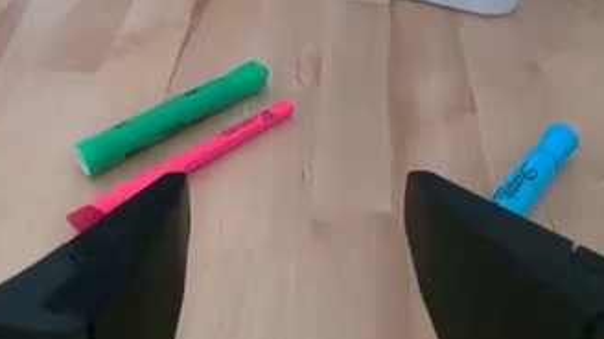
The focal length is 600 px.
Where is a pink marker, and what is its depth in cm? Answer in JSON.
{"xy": [199, 155], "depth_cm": 31.3}
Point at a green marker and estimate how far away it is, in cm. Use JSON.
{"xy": [155, 124], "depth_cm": 32.2}
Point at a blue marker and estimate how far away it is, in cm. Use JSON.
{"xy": [520, 194], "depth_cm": 28.3}
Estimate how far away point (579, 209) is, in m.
0.296
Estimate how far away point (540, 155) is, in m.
0.301
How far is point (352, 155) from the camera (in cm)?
32.3
